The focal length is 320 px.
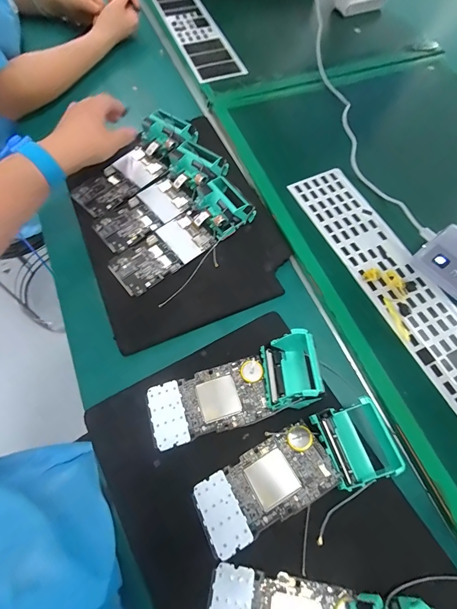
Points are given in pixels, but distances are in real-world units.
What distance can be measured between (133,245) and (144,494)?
0.945 feet

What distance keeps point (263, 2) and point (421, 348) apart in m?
0.77

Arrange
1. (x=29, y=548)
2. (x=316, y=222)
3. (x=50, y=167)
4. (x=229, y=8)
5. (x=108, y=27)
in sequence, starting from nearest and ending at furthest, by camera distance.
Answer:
(x=29, y=548) < (x=50, y=167) < (x=316, y=222) < (x=108, y=27) < (x=229, y=8)

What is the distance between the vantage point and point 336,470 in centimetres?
30.0

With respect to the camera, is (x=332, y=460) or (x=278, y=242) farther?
(x=278, y=242)

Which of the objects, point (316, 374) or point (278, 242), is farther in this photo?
point (278, 242)

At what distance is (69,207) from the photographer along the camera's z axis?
423 millimetres

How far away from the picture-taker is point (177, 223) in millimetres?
444

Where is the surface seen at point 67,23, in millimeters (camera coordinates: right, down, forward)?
(-330, -576, 665)

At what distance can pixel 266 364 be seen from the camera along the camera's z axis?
0.35 metres

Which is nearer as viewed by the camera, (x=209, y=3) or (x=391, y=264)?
(x=391, y=264)

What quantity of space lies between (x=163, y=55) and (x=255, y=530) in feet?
2.56

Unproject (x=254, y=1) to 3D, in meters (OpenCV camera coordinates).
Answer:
(0.056, -0.646, 0.692)

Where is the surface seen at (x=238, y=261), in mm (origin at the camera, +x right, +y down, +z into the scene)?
(14, -57, 429)

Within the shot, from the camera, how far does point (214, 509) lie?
30.0 centimetres

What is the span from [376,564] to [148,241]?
1.410 feet

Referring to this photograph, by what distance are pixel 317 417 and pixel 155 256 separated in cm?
27.0

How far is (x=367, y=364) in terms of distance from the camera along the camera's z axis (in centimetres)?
36.5

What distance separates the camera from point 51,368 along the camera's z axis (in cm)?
109.9

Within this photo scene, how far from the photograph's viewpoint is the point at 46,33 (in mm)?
660

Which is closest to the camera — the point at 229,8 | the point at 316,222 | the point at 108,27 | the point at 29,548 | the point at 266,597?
the point at 29,548

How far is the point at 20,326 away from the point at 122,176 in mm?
828

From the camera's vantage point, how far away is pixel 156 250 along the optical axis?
16.57 inches
